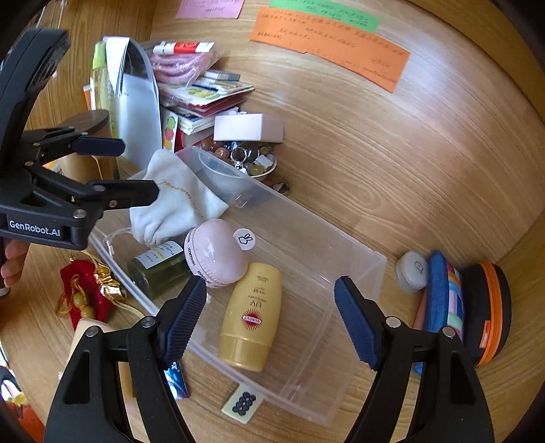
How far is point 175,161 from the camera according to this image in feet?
0.675

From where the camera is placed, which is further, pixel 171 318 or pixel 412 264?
pixel 412 264

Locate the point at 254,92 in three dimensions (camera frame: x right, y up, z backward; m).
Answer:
(-0.022, 0.200, -0.268)

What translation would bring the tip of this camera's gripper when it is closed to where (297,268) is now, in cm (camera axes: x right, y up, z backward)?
(3.2, -1.3, -11.7)

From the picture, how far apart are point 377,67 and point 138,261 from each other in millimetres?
322

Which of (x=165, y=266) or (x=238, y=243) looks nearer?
(x=165, y=266)

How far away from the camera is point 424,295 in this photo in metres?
0.245

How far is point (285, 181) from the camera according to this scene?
331 millimetres

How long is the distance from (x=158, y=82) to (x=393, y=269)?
0.443 meters

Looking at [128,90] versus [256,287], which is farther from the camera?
[128,90]

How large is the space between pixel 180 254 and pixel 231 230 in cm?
5.1

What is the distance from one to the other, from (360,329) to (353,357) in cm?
16.4

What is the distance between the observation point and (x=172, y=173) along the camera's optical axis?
19.8 cm

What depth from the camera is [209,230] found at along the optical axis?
0.570ft

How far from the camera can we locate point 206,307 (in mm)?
191

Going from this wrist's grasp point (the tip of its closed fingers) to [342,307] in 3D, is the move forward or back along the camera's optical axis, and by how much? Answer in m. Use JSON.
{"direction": "back", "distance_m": 0.033}

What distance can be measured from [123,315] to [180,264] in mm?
88

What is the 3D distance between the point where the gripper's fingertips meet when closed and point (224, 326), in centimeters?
7.2

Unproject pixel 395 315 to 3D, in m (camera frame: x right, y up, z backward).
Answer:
(0.175, -0.123, -0.234)

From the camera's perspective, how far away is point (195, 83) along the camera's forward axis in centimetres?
21.5

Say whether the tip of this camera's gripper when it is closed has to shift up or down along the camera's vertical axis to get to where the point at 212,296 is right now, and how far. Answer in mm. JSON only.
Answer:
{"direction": "down", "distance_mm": 35}

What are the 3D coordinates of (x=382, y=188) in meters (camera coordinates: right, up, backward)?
(0.160, 0.054, -0.265)

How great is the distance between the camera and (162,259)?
15.9 cm

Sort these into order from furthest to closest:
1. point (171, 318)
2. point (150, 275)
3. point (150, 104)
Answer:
point (150, 104), point (150, 275), point (171, 318)

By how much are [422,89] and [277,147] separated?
22.9 centimetres

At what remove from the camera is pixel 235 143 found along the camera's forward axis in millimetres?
263

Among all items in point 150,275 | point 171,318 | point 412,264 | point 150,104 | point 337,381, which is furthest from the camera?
point 412,264
